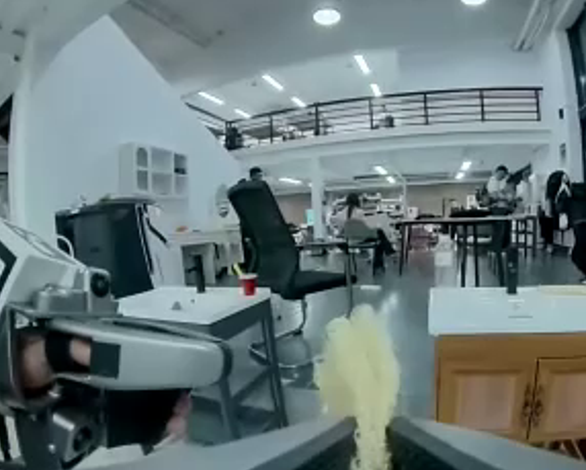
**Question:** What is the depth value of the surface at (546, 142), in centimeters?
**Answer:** Depth: 494.7 cm.

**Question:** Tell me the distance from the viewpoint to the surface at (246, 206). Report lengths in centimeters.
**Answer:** The surface at (246, 206) sits about 169.7 cm away.

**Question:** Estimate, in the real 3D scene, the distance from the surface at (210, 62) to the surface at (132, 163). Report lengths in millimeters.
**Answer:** Somewhere around 5031 mm.

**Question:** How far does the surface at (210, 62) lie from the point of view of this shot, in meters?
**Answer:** Its depth is about 7.487 m.

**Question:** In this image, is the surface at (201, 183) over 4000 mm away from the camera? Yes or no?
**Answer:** Yes.

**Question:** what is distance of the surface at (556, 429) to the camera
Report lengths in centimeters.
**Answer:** I'd estimate 56.5 cm.

